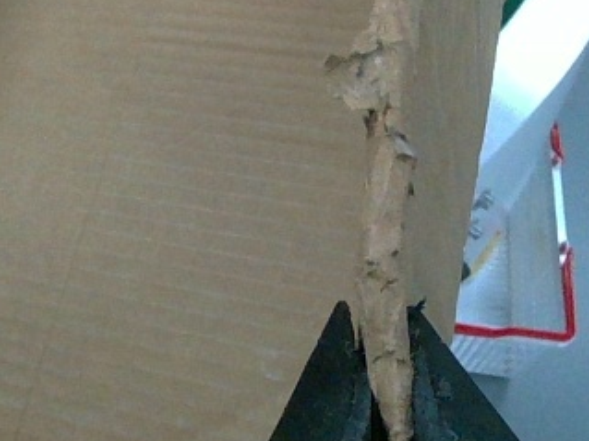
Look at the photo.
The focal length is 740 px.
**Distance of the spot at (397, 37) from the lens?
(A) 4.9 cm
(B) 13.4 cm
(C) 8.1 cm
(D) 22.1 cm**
(C) 8.1 cm

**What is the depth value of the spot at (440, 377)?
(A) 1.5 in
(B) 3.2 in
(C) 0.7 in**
(B) 3.2 in

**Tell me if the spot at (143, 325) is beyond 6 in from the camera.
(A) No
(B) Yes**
(B) Yes

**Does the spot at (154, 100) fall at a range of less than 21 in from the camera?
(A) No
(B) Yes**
(B) Yes

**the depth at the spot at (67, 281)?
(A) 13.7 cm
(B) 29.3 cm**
(B) 29.3 cm

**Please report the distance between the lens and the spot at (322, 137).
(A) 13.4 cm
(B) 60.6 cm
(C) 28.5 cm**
(C) 28.5 cm

